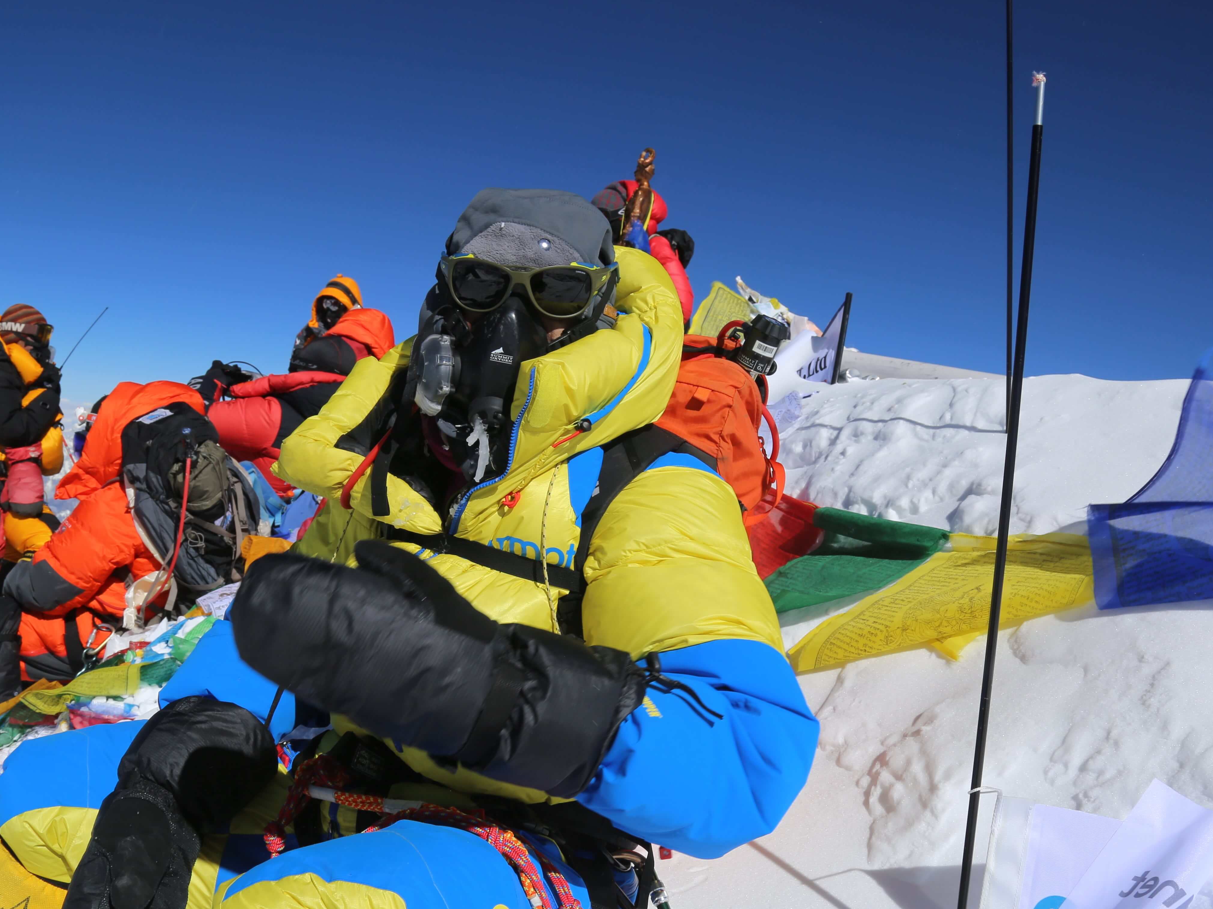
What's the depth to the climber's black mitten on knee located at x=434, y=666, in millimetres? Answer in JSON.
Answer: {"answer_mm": 626}
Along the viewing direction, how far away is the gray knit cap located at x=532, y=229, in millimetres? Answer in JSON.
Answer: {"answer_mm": 994}
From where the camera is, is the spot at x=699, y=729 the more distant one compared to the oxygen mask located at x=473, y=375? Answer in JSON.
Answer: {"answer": false}
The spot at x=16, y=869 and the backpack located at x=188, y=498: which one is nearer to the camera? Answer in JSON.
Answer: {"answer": "spot at x=16, y=869"}
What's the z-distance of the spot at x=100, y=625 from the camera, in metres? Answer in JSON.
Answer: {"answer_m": 2.545}
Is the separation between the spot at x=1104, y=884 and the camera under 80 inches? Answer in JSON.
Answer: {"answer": true}
